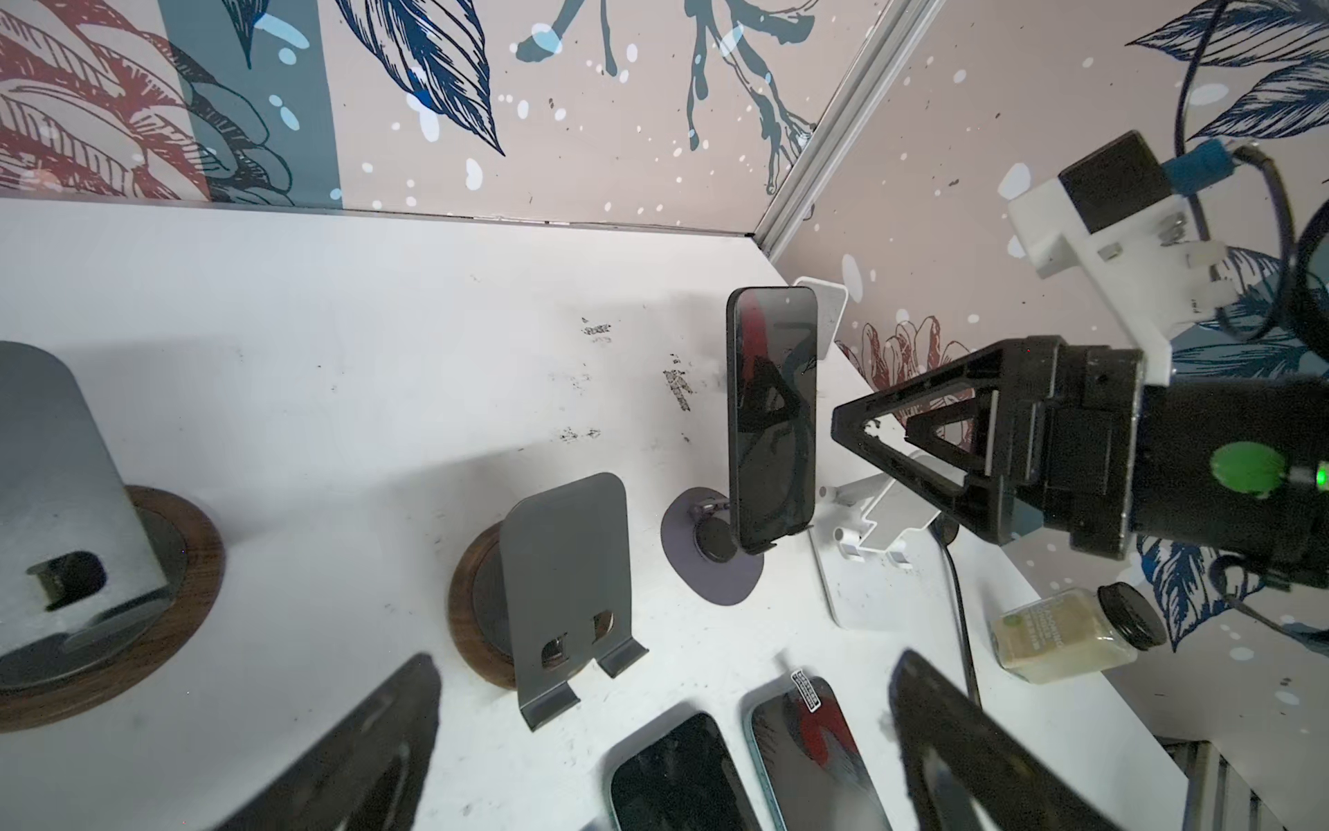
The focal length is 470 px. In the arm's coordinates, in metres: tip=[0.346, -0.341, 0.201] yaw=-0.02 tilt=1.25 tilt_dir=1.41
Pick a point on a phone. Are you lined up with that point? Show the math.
Phone: pixel (772, 316)
Going straight down, the gripper lands at: (496, 793)
Offset right in the picture: about 0.084 m
Offset up in the picture: about 0.193 m
Picture right, in the arm's axes = (cos(yaw), sin(yaw)) = (cos(-0.02), sin(-0.02)) = (1.000, -0.020)
Picture up, in the arm's axes = (-sin(yaw), cos(yaw)) = (0.020, 1.000)
Move = offset right * picture right + offset up * picture up = 0.084 * (1.000, -0.020) + 0.193 * (0.020, 1.000) = (0.088, 0.191) m
Goal = tip + move = (0.346, -0.341) + (0.088, 0.191) = (0.434, -0.150) m
Length of the move = sqrt(0.088^2 + 0.191^2) = 0.210 m
Lined up (within 0.02 m)? 0.210 >= 0.02, so no
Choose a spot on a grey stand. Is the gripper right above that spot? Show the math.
Grey stand: pixel (565, 529)
Going straight down, the gripper lands at: (496, 793)
Offset right in the picture: about -0.003 m
Offset up in the picture: about 0.085 m
Picture right, in the arm's axes = (cos(yaw), sin(yaw)) = (cos(-0.02), sin(-0.02)) = (1.000, -0.020)
Picture up, in the arm's axes = (-sin(yaw), cos(yaw)) = (0.020, 1.000)
Move = offset right * picture right + offset up * picture up = -0.003 * (1.000, -0.020) + 0.085 * (0.020, 1.000) = (-0.001, 0.085) m
Goal = tip + move = (0.346, -0.341) + (-0.001, 0.085) = (0.345, -0.256) m
Length of the move = sqrt((-0.001)^2 + 0.085^2) = 0.085 m
Lined up (within 0.02 m)? 0.085 >= 0.02, so no
